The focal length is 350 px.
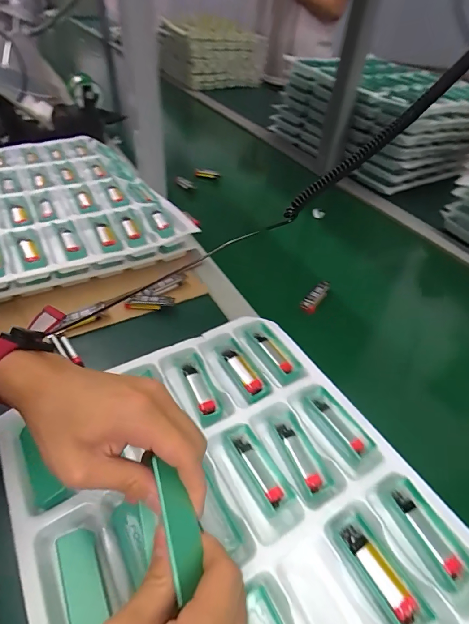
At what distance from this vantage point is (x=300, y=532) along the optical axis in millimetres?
291

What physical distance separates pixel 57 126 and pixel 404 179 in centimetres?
78.0

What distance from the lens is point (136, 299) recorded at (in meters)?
0.48

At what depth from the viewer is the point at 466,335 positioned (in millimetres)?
835

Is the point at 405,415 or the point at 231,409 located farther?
the point at 405,415

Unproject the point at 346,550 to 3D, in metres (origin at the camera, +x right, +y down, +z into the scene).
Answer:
(0.090, 0.193, 0.285)

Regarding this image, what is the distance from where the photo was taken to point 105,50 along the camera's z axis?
1.83m

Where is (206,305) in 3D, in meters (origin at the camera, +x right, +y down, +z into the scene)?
(-0.040, -0.010, 0.507)

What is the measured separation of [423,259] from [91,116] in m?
0.85

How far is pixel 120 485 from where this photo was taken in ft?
0.69

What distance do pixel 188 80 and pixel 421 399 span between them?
1346 mm

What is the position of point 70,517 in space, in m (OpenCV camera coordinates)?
(-0.136, 0.171, 0.294)

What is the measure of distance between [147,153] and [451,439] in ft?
3.31

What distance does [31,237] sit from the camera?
1.632 feet

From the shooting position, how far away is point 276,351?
0.43 meters

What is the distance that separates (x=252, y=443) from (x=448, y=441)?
2.639 feet

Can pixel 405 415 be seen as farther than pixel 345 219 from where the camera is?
Yes

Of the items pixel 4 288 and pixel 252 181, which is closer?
pixel 4 288

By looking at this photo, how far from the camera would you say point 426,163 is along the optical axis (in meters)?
0.77

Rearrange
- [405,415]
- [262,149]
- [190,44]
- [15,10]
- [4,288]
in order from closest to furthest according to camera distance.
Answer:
1. [4,288]
2. [15,10]
3. [405,415]
4. [262,149]
5. [190,44]

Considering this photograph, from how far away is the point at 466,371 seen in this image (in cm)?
86.0

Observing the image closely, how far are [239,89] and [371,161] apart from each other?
2.878ft

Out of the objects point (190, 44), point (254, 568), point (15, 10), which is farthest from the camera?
point (190, 44)
